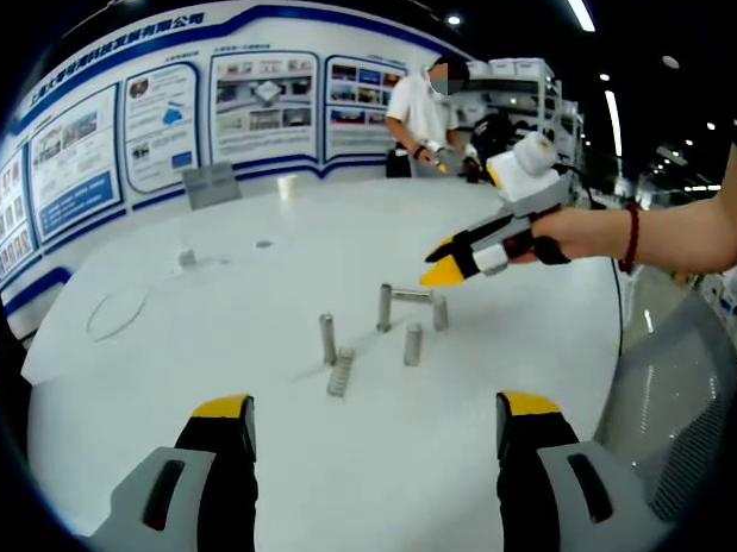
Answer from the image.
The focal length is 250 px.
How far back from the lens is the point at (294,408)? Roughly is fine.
Looks like 0.19 meters.

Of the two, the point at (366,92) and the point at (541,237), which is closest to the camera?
The point at (541,237) is closer to the camera.

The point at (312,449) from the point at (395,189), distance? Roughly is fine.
About 1.02 meters apart.

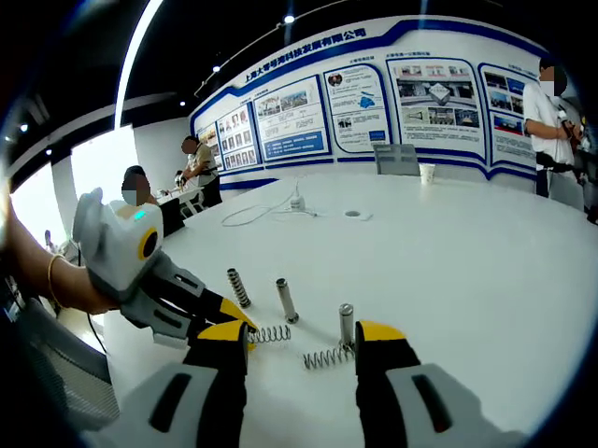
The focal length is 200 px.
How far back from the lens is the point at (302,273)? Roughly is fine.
Looks like 0.30 meters.

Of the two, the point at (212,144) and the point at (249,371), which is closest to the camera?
The point at (249,371) is closer to the camera.

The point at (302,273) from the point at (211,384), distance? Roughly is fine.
About 0.25 meters apart.

